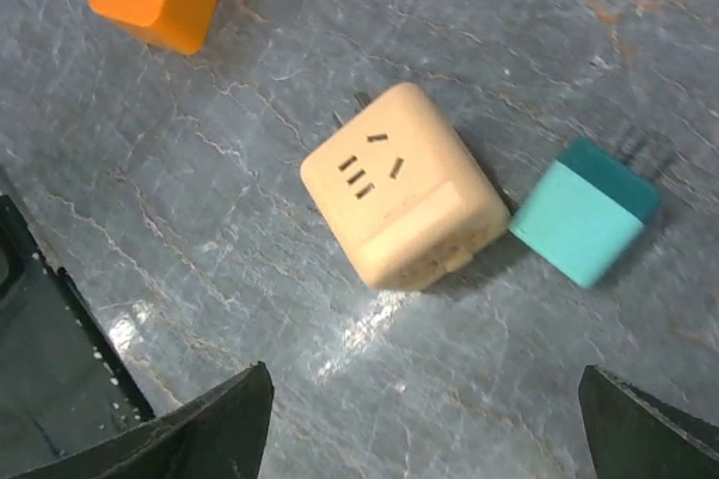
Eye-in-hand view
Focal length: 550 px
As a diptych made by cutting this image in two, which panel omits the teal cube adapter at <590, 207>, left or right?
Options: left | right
left
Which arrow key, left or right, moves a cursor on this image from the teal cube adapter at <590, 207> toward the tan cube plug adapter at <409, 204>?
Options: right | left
left
